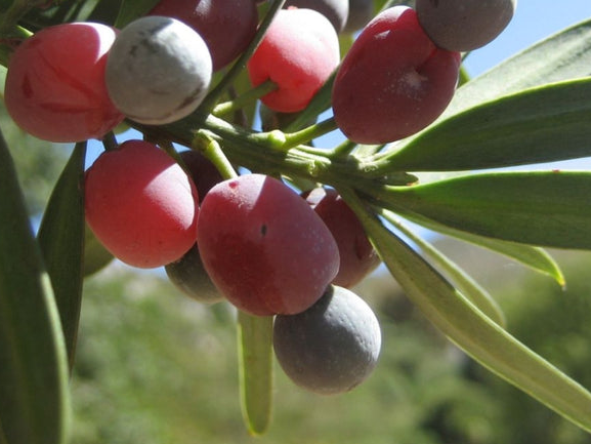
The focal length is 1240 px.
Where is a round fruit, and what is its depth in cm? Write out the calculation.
Position in the image: (265, 246)
Edge pixels: (211, 189), (315, 299)
Apparent size = √((315 − 211)² + (299 − 189)²) = 151 px
Actual size ≈ 1.5 cm
Distance = focal length × actual size ÷ apparent size = 1240 × 1.5 ÷ 151 = 12.3 cm
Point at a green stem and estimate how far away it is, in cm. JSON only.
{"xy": [245, 98], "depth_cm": 13.6}
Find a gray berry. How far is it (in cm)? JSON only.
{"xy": [158, 70], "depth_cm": 10.9}
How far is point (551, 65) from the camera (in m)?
0.153
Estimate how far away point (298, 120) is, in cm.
14.3
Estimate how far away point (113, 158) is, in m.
0.125
